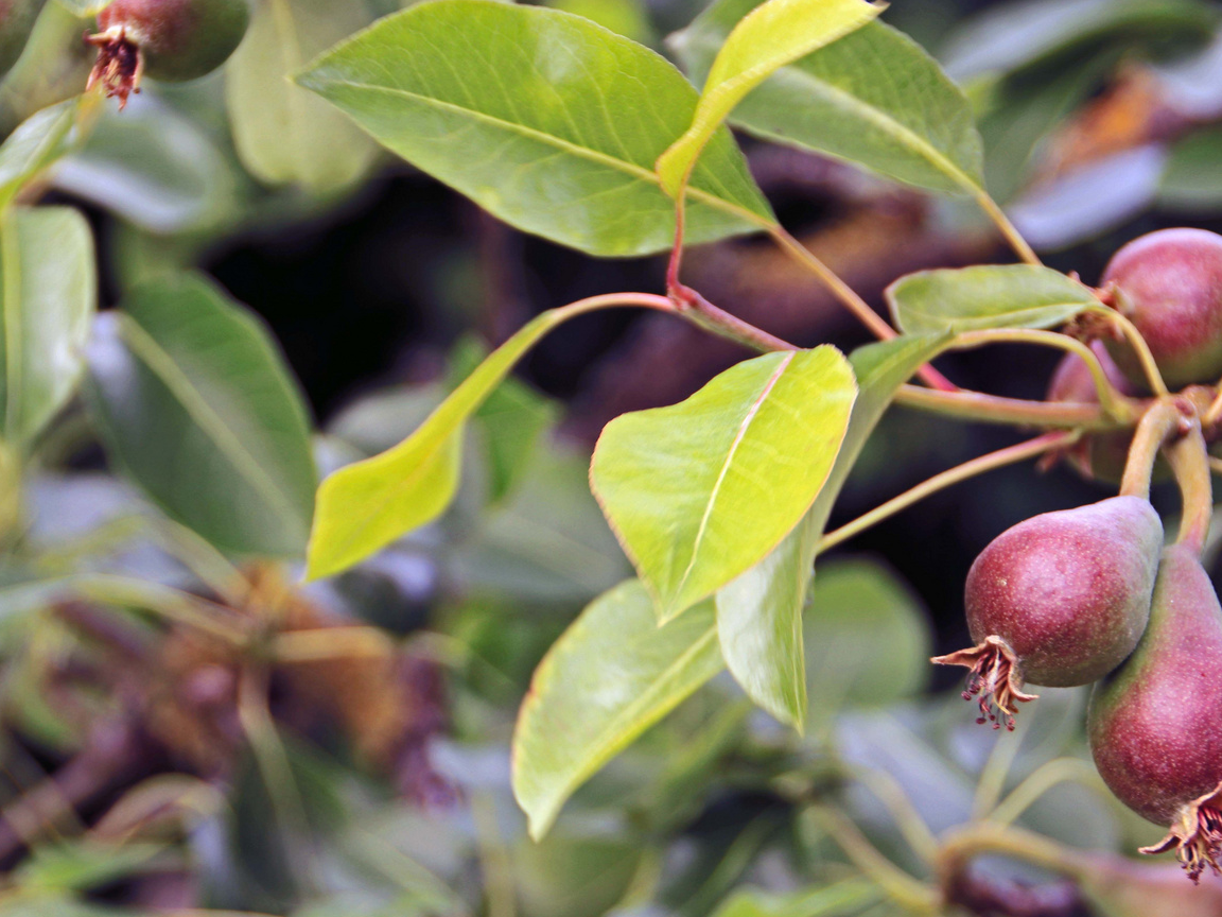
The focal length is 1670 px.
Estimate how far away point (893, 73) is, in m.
0.24
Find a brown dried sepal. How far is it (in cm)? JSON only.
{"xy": [1205, 831], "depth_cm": 18.5}
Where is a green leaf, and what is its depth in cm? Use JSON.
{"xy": [539, 123], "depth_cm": 21.9}
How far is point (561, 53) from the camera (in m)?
0.21
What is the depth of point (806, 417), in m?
0.19
